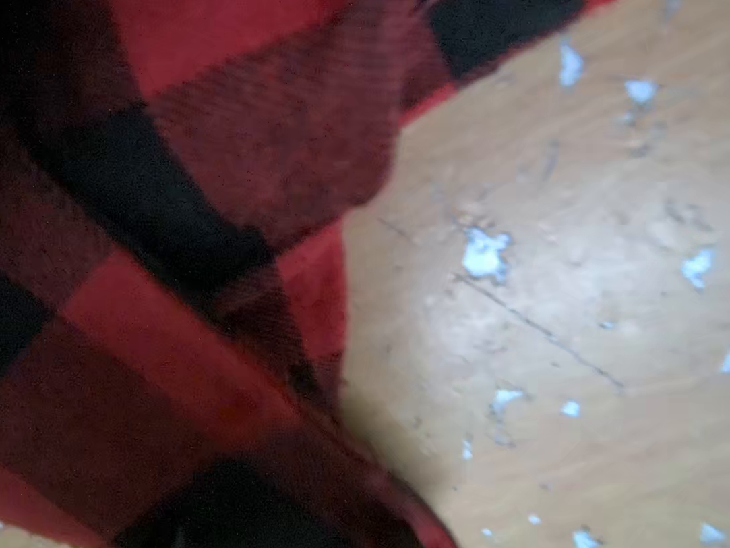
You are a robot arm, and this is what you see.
Let me know the depth of the spot at pixel [456, 371].
Roughly 10.1 cm.
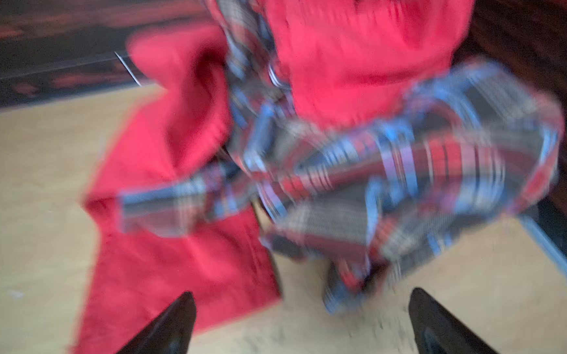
Let me know the depth of the spot at pixel [354, 33].
Roughly 21.3 cm.
